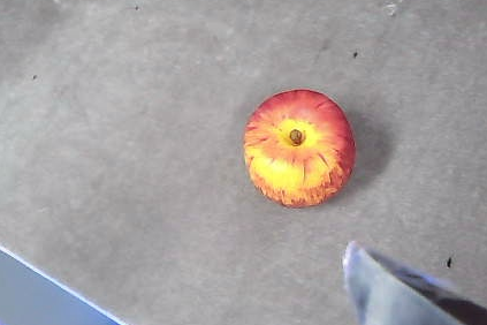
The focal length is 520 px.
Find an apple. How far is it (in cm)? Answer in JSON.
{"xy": [299, 148], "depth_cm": 30.9}
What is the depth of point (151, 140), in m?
0.428
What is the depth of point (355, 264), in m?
0.129
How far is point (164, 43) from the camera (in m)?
0.471
